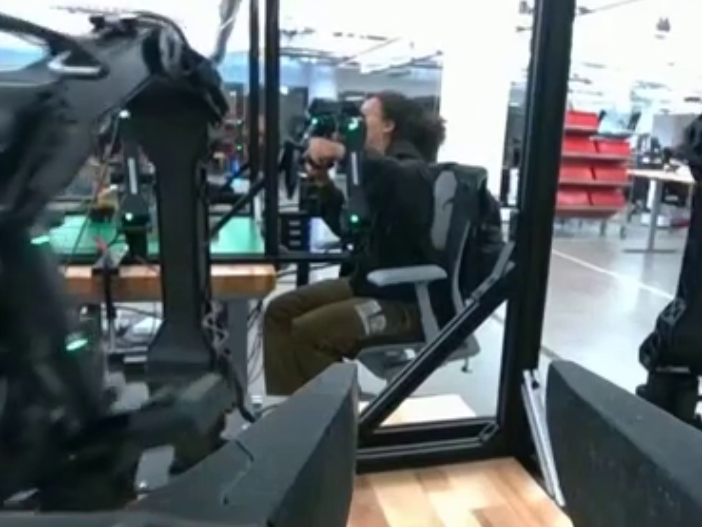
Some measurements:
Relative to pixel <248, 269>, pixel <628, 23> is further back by 11.0 feet.
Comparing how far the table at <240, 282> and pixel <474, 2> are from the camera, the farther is pixel <474, 2>.
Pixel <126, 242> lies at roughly 5.7 feet from the camera.
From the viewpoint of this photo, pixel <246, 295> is 5.3 feet away.
